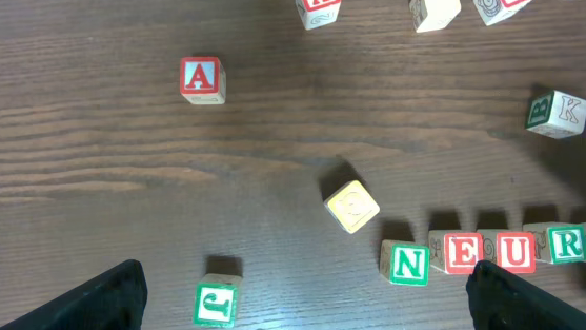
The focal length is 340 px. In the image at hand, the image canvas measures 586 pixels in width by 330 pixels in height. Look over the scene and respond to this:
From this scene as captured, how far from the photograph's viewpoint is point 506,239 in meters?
0.259

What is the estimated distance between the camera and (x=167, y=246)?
0.285 metres

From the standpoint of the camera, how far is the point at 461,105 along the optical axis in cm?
29.9

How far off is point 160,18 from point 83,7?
0.223ft

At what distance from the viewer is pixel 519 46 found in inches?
12.02

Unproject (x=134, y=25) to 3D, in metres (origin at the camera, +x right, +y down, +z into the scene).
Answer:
(-0.140, -0.122, 0.302)

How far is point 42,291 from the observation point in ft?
0.921

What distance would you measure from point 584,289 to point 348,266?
8.16 inches

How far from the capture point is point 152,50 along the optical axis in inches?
11.81

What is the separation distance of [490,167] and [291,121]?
0.590 feet

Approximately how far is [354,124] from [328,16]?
9.6cm

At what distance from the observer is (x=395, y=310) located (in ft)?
0.926

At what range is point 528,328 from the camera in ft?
0.217

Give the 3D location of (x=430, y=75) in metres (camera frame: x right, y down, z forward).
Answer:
(0.124, -0.081, 0.302)

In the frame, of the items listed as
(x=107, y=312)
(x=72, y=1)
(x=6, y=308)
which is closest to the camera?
(x=107, y=312)

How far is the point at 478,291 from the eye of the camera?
0.283ft

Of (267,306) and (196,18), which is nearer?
(267,306)

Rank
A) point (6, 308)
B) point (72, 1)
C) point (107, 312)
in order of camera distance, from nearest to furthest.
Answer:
point (107, 312) → point (6, 308) → point (72, 1)

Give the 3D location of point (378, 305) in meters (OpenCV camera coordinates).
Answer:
(0.071, 0.116, 0.283)

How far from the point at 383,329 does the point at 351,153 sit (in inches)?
5.84

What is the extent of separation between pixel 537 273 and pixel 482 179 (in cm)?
9.3

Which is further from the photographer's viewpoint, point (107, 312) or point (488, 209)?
point (488, 209)

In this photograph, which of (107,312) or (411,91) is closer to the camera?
(107,312)
